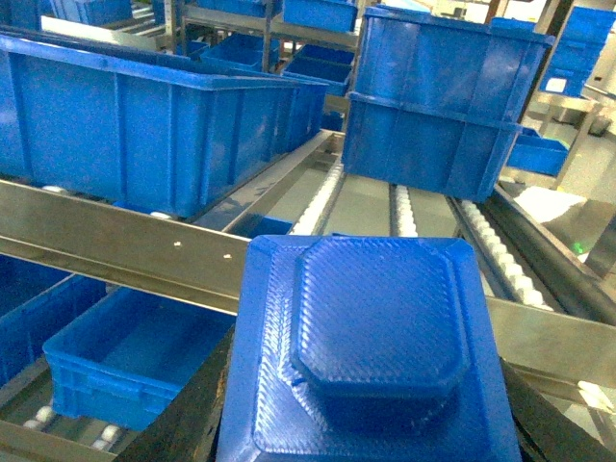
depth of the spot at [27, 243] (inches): 18
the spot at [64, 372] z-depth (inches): 28
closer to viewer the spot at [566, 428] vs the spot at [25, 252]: spot at [566, 428]
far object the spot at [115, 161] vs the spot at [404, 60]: spot at [404, 60]
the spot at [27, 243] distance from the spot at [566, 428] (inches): 22
